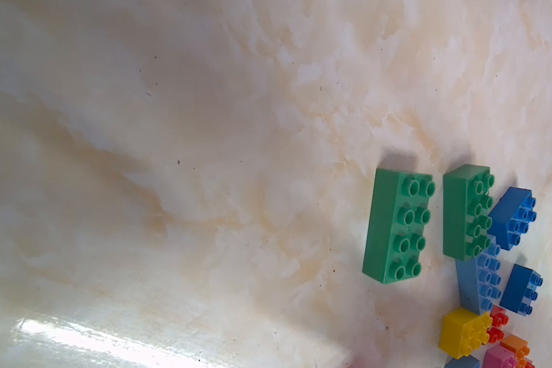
the yellow square brick at (464, 332) broader than 2 cm -> yep
Depth to the yellow square brick at (464, 332), please. Answer in cm. Round it. -> 27
How far into the scene is the small pink brick at (499, 365), counting from the camera? Answer in cm. Round it. -> 35
